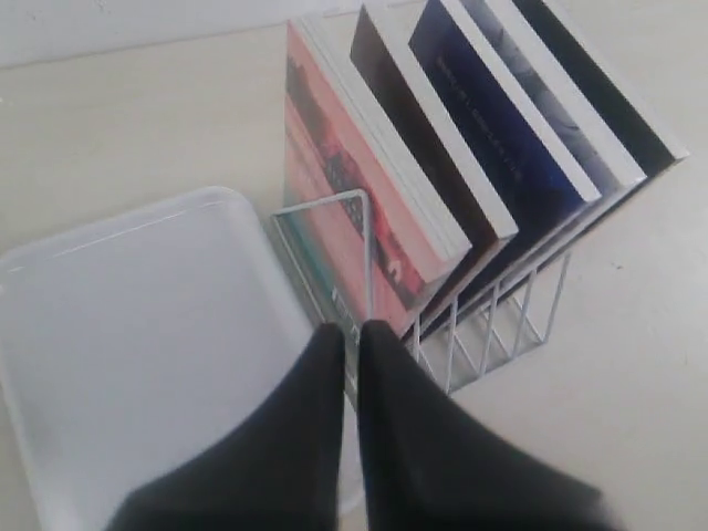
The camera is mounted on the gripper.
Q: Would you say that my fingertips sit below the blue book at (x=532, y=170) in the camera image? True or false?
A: true
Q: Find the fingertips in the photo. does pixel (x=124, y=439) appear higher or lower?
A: lower
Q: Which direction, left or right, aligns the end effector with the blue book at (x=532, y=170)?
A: right
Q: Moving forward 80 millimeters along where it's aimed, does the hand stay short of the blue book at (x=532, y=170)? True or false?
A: true
